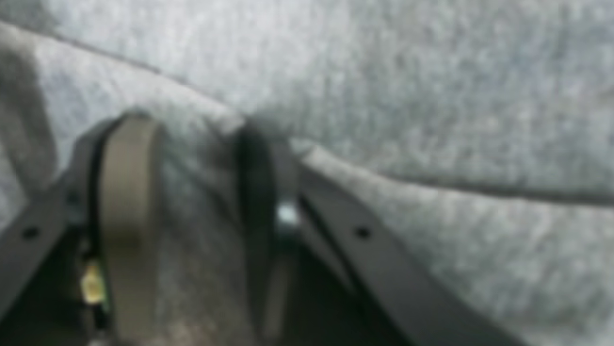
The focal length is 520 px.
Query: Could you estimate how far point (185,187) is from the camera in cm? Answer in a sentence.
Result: Point (185,187) sits about 10.8 cm away.
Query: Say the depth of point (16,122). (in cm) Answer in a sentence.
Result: It's about 11.1 cm away.
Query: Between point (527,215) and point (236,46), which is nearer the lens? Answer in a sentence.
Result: Point (527,215) is closer.
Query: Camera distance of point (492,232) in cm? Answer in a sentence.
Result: The camera is 10.0 cm from point (492,232).
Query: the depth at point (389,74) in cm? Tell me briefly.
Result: About 11.3 cm.
